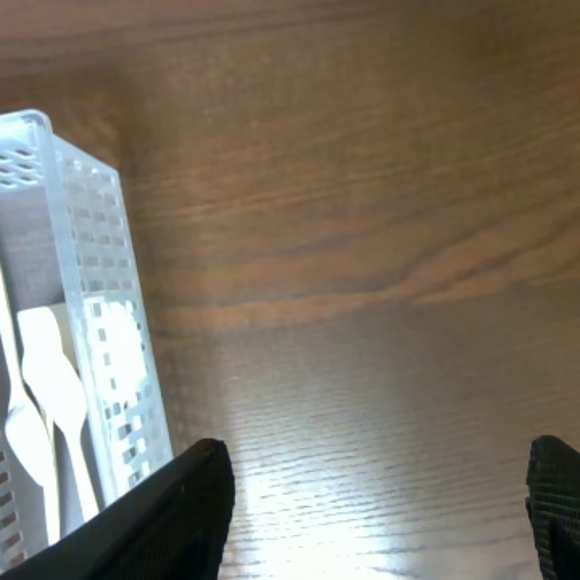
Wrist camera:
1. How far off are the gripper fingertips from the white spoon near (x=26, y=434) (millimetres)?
333
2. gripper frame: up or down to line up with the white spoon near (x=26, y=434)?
down
